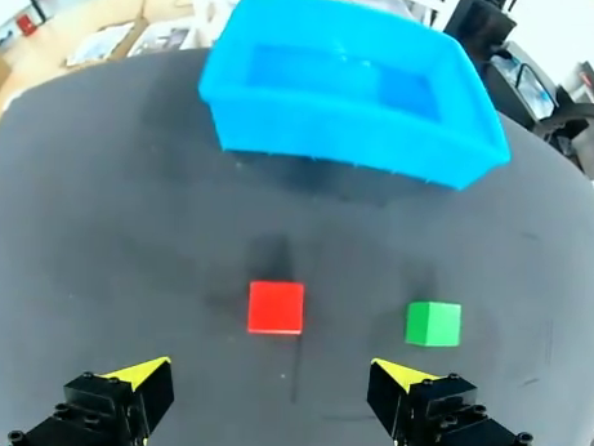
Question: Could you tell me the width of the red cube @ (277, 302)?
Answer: That'd be about 3.1 cm.

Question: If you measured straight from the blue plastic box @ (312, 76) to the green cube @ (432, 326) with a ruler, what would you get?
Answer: approx 24.4 cm

